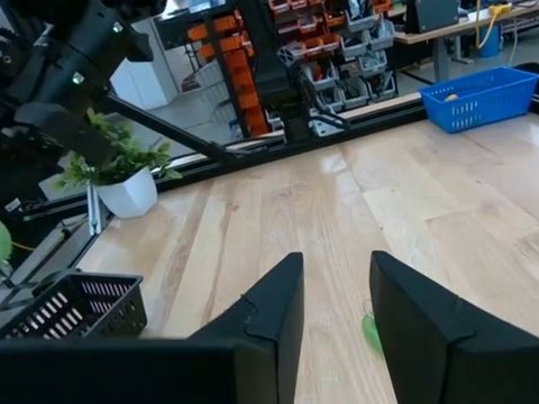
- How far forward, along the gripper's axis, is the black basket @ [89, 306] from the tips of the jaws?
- 22.9 cm
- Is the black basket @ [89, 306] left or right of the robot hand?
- left
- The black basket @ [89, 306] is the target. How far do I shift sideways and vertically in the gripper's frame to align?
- 23.8 cm to the left, 18.5 cm down
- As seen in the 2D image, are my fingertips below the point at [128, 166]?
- yes
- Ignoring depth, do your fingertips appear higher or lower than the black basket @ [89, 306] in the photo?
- higher
